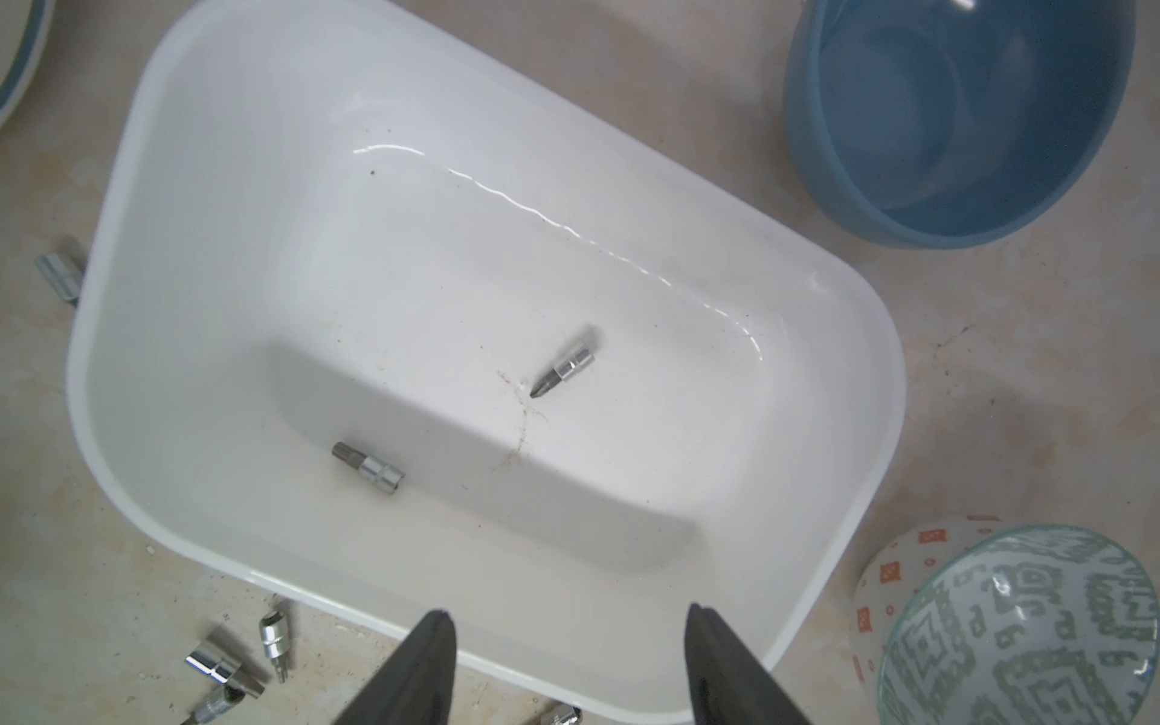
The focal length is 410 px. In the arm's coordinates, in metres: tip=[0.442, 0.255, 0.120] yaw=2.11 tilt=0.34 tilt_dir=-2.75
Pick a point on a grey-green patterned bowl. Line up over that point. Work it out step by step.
Grey-green patterned bowl: pixel (1024, 638)
Spot straight below the gripper: (563, 462)
Gap right in the picture ~ 0.226 m
Gap up in the picture ~ -0.076 m
Picture right, in the arm's axes = (cos(yaw), sin(yaw)) = (cos(2.11), sin(2.11)) = (-0.513, 0.858)
Picture up, in the arm's axes = (-sin(yaw), cos(yaw)) = (-0.858, -0.513)
Move = gap right * picture right + gap up * picture up = 0.226 * (-0.513, 0.858) + (-0.076) * (-0.858, -0.513) = (-0.051, 0.233) m
Target = tip + move = (0.442, 0.255) + (-0.051, 0.233) = (0.391, 0.488) m
Length of the move = sqrt((-0.051)**2 + 0.233**2) = 0.239 m
Lined up before the move (within 0.02 m)? 0.239 >= 0.02, so no
